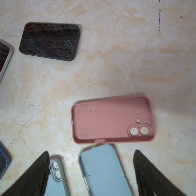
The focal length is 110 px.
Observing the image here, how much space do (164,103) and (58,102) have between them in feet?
0.670

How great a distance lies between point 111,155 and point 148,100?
11.4cm

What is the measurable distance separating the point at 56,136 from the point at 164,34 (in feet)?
0.922

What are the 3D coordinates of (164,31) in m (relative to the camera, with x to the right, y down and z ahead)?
(0.120, -0.114, 0.207)

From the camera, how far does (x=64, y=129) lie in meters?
0.228

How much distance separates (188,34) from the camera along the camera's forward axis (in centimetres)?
20.0

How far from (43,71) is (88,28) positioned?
136 mm

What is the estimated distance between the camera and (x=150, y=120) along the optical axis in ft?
0.659

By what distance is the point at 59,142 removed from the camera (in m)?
0.229

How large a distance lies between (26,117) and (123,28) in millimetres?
280

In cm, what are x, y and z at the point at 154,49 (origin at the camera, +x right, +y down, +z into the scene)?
(10.4, -8.3, 20.8)

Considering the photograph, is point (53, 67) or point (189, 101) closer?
point (189, 101)

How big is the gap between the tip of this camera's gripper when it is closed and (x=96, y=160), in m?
0.131

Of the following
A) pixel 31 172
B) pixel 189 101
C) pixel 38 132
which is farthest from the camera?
pixel 38 132

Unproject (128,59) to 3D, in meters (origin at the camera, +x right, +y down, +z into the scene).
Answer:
(0.058, -0.070, 0.215)

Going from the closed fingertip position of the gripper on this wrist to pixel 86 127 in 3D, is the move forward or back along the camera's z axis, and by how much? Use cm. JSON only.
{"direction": "forward", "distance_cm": 12.3}

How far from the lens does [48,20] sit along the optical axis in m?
0.254

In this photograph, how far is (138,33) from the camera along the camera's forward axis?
0.215 meters

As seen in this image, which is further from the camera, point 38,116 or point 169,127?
point 38,116

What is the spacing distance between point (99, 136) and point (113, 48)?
165 millimetres

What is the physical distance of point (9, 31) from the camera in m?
0.275

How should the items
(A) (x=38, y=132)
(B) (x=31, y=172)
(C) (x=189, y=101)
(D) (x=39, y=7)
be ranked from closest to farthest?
(B) (x=31, y=172)
(C) (x=189, y=101)
(A) (x=38, y=132)
(D) (x=39, y=7)

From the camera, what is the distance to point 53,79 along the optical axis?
0.791 ft

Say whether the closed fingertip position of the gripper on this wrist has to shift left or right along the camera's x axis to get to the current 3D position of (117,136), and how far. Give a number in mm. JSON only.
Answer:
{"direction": "right", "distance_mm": 43}

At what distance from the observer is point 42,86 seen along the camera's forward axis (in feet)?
0.803

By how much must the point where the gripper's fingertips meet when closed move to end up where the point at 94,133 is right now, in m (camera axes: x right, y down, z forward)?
(-0.001, 0.016, 0.119)

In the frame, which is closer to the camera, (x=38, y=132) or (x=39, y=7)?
(x=38, y=132)
